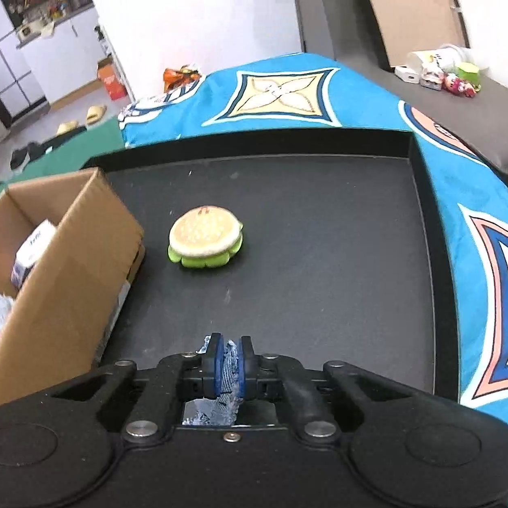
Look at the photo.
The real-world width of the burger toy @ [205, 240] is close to 6.0cm.
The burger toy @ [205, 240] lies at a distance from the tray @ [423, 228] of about 18.2cm.
